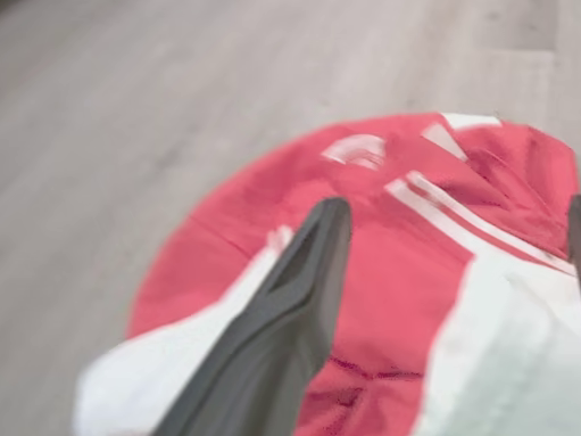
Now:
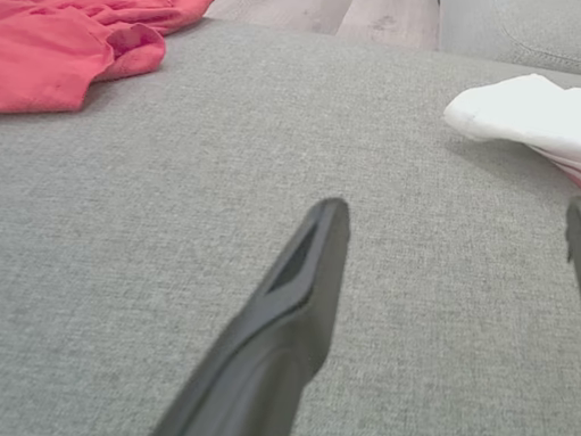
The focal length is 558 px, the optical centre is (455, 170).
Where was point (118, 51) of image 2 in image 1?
hidden
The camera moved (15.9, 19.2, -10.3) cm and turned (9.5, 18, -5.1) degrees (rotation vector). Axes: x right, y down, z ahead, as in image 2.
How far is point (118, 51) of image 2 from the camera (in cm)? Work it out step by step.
Match in image 1: hidden, so can't triangulate
Estimated depth ≈ 32.2 cm
